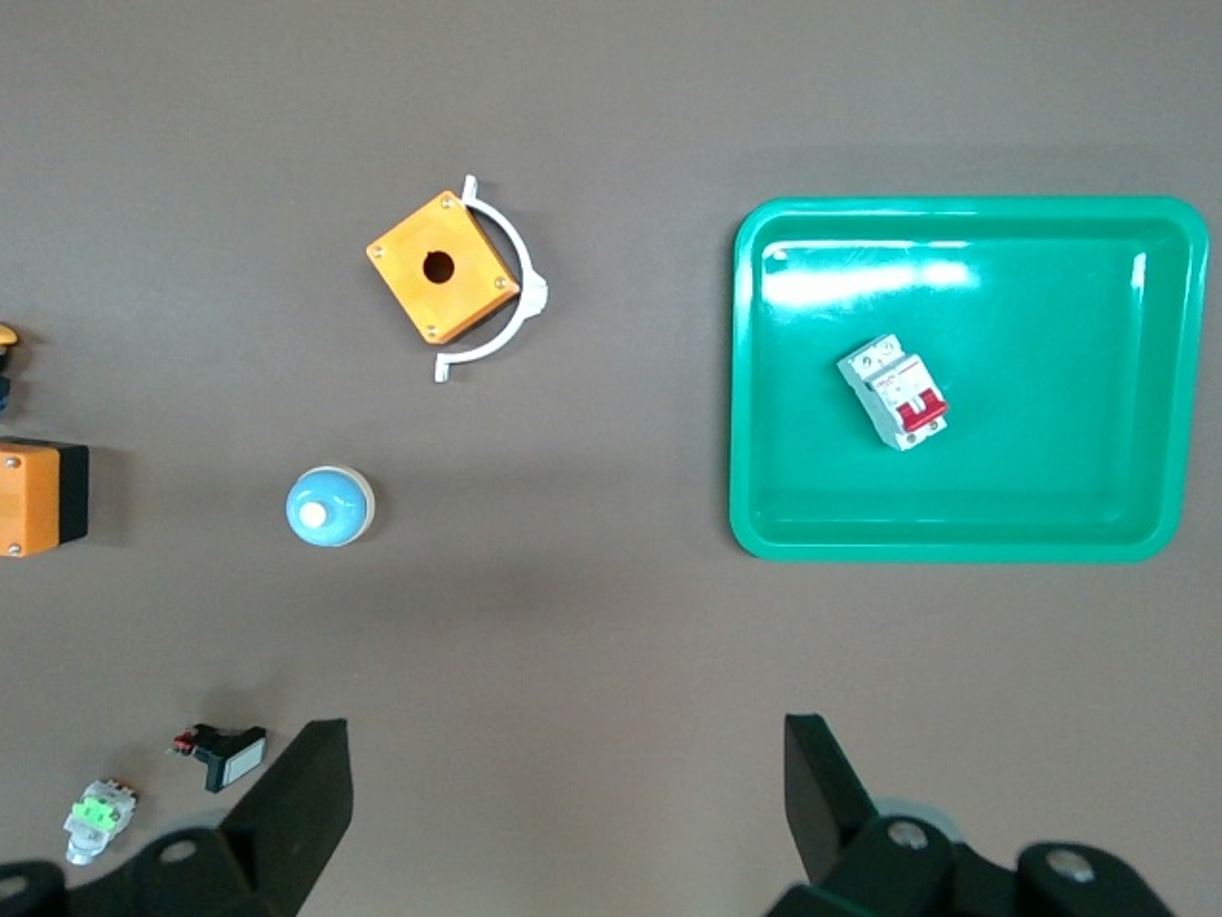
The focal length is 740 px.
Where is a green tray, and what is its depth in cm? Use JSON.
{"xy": [1051, 310], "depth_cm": 54.5}
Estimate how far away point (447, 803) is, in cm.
62.0
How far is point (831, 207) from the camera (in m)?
0.52
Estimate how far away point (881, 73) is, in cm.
52.6
